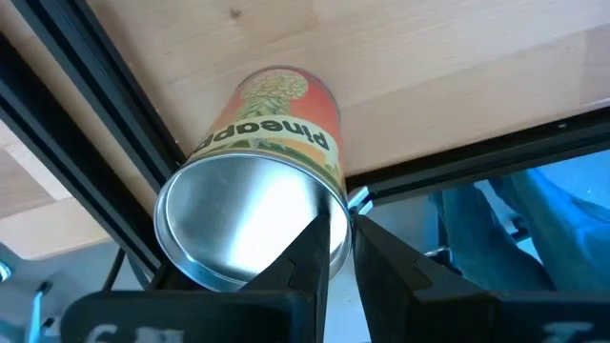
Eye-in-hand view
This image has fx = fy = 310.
pointing at the pineapple can at pixel (277, 143): required horizontal and vertical move
Measure in meters. A rough figure will do.
Answer: left 0.02 meters / up 0.03 meters
